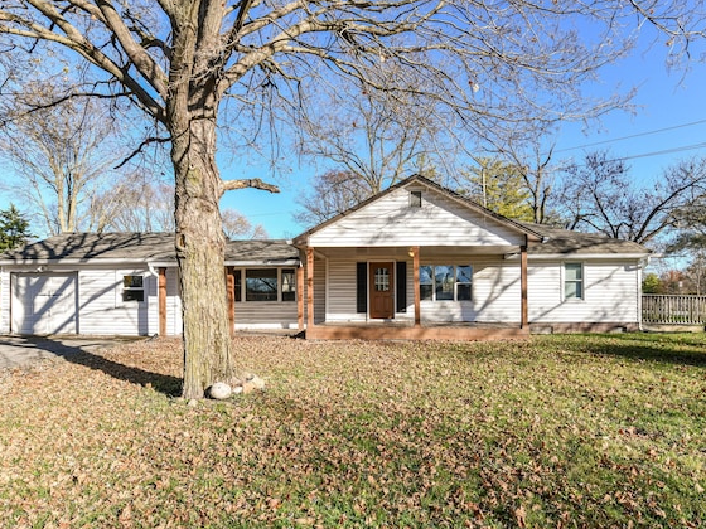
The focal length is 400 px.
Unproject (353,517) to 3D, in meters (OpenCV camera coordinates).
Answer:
(0.00, 1.96, 3.12)

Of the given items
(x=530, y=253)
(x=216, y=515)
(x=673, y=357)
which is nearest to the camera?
(x=216, y=515)

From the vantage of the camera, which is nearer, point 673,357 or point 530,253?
point 673,357

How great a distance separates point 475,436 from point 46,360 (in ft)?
32.2

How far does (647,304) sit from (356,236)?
12151 mm

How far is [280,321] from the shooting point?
49.7ft

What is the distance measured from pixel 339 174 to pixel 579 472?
93.0 feet

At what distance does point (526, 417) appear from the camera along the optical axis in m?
5.29

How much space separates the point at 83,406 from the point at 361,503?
4.66 metres

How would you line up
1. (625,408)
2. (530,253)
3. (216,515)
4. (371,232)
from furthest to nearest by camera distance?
(530,253)
(371,232)
(625,408)
(216,515)

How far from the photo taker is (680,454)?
4.29 metres

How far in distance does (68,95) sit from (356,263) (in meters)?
10.1

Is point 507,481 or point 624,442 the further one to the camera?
point 624,442

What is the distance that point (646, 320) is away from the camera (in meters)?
16.1

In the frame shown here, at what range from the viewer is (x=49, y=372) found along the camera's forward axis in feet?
26.1

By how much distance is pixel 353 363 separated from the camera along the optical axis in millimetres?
8974

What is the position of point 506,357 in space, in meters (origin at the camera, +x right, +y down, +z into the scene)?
(3.60, 2.19, 9.66)

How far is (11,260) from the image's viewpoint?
14074 mm

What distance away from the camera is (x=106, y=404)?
5.74 m

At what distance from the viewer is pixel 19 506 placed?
10.4ft

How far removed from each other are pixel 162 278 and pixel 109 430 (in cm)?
982

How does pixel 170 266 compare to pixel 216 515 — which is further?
pixel 170 266

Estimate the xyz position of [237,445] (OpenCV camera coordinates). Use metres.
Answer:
(-1.27, 1.99, 4.38)
